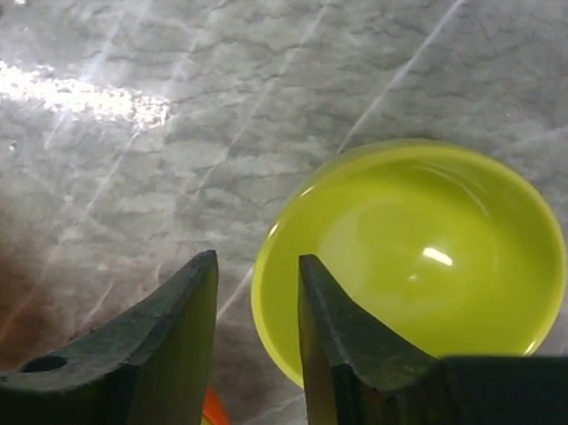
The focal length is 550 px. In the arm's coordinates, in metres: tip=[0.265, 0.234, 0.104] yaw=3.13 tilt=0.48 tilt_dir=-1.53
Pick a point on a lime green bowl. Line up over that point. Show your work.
Lime green bowl: at (431, 233)
Where the gripper would land: (269, 159)
Gap right in the picture: about 0.070 m
Gap up in the picture: about -0.029 m
Picture right, in the arm's axes = (cos(yaw), sin(yaw)) = (cos(3.13), sin(3.13)) = (-1.000, 0.012)
Picture up, in the arm's axes = (-sin(yaw), cos(yaw)) = (-0.012, -1.000)
Move = gap right * picture right + gap up * picture up = 0.070 * (-1.000, 0.012) + (-0.029) * (-0.012, -1.000) = (-0.070, 0.030) m
Goal = tip + move = (0.265, 0.234) + (-0.070, 0.030) = (0.195, 0.264) m
Length of the move = sqrt((-0.070)^2 + 0.030^2) = 0.076 m
Lined up to begin with (within 0.02 m)? 0.076 >= 0.02, so no
